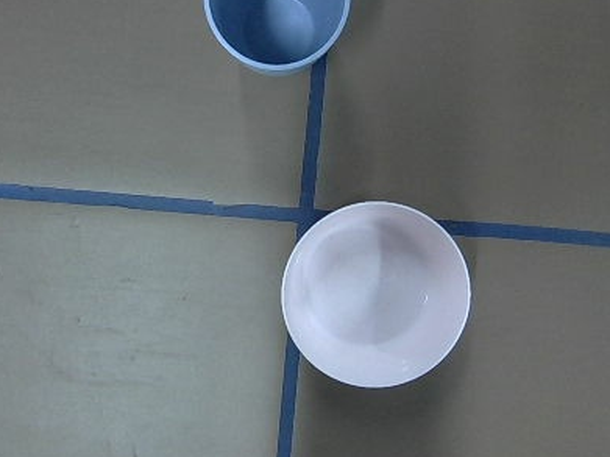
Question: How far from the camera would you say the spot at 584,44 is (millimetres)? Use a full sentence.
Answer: The distance from the camera to the spot at 584,44 is 494 millimetres.

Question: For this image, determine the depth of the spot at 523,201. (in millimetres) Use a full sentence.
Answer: The camera sees the spot at 523,201 at a depth of 503 millimetres.

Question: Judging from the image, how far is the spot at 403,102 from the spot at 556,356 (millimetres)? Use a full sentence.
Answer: The 3D distance between the spot at 403,102 and the spot at 556,356 comes to 208 millimetres.

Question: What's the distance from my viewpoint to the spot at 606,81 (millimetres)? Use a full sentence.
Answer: The range from the camera to the spot at 606,81 is 497 millimetres.

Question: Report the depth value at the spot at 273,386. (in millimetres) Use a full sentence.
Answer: The estimated depth of the spot at 273,386 from the camera is 509 millimetres.

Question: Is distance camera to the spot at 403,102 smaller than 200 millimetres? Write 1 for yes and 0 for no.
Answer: 0

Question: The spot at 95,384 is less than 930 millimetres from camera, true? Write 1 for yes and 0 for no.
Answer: 1

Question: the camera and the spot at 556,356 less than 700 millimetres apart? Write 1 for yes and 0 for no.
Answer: 1

